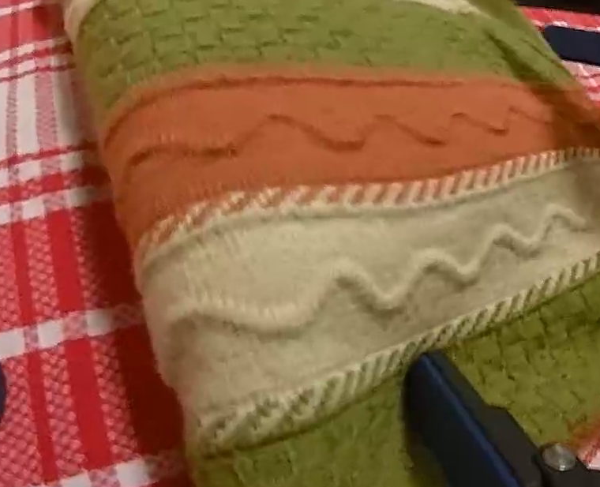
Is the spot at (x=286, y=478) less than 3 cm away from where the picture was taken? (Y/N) N
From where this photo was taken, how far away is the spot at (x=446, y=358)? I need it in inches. It's about 4.1 in away.
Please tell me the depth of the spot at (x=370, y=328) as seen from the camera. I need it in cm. I'd estimate 9.9 cm.
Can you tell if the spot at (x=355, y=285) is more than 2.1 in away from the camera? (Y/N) Y
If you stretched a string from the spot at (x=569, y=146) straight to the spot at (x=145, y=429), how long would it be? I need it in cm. 16.9 cm
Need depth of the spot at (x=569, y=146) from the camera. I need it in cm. Estimated at 16.0 cm.
